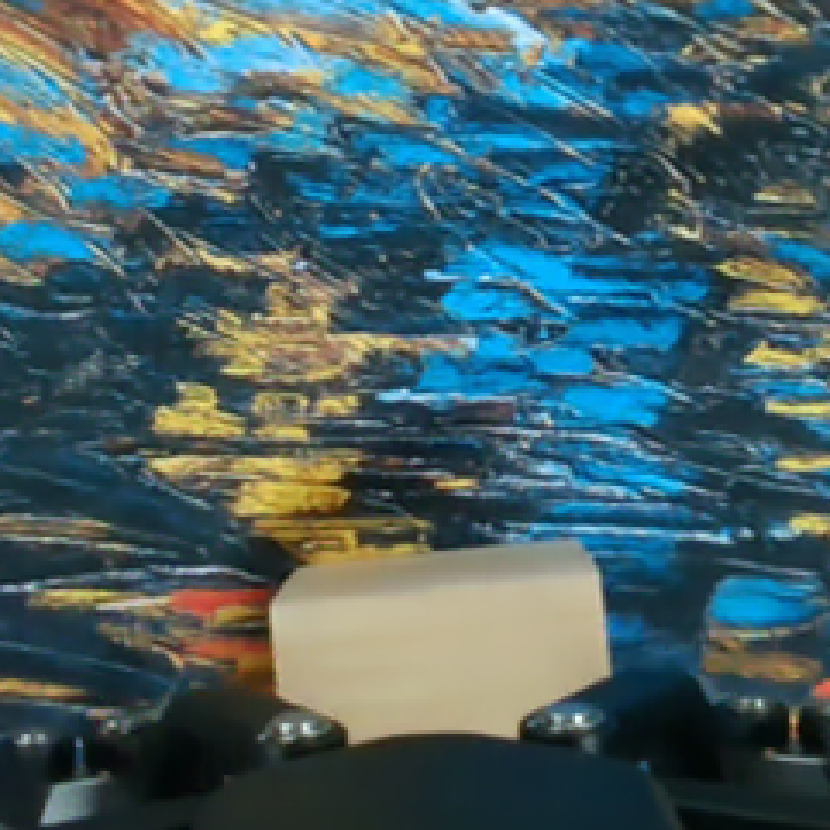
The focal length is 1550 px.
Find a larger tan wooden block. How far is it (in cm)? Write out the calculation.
Pixel: (435, 642)
Endpoints: (278, 663), (604, 630)
Size in pixels = sqrt((604 - 278)^2 + (663 - 630)^2) = 328 px
Real size ≈ 5.9 cm
Distance = focal length * real size / size in pixels = 1550 * 5.9 / 328 = 27.9 cm
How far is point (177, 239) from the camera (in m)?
0.34
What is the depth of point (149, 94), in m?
0.34
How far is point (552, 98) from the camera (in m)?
0.34
